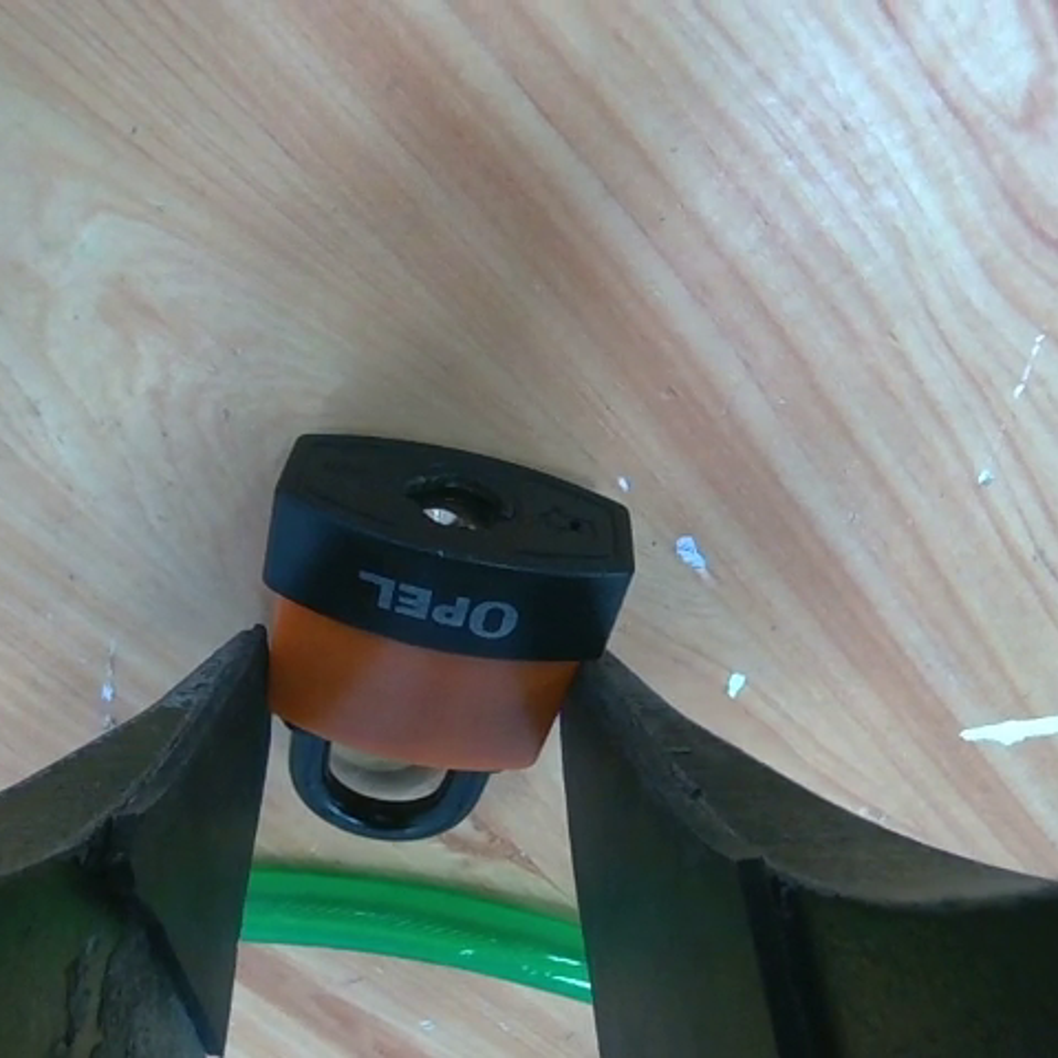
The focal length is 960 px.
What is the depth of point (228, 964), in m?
0.109
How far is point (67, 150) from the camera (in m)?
0.116
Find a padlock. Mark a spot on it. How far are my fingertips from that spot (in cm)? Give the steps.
Where the fingertips would meet: at (418, 650), depth ≈ 14.9 cm
Padlock: at (446, 556), depth ≈ 11.3 cm
Ahead = object depth - fingertip depth = 11.3 - 14.9 = -3.6 cm
Right of the fingertips ≈ 0.4 cm
Down from the fingertips ≈ -1.5 cm
Distance = sqrt(ahead^2 + right^2 + down^2) = sqrt((-3.6)^2 + 0.4^2 + (-1.5)^2) = 3.9 cm
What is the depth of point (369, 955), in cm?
19.6
